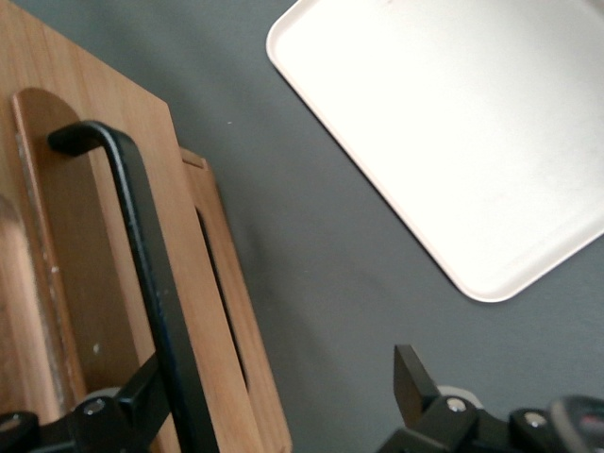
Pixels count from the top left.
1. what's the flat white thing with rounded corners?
a white tray
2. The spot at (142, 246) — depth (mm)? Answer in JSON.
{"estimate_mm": 130}
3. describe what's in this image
A wooden cabinet-like piece with a black bar handle sits next to a white tray on a dark grey surface, with black gripper parts along the bottom edge.
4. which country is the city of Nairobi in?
Nairobi is in Kenya.
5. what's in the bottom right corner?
part of the black robot gripper
